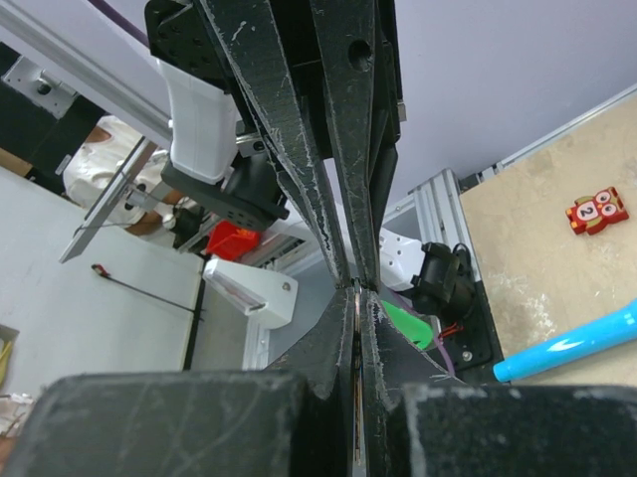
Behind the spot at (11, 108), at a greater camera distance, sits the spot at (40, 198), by 1.73 metres.
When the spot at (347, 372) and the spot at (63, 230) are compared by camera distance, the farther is the spot at (63, 230).
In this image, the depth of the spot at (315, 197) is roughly 0.15 metres.
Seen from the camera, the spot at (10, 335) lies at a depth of 2.24 metres.
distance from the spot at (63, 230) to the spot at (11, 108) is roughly 1.95 metres
